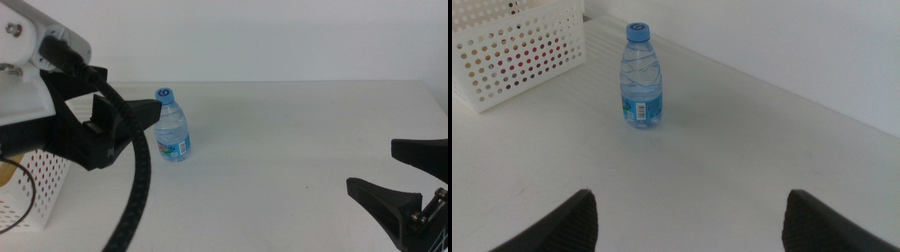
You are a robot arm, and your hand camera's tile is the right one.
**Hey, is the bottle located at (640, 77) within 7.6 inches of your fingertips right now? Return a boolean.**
false

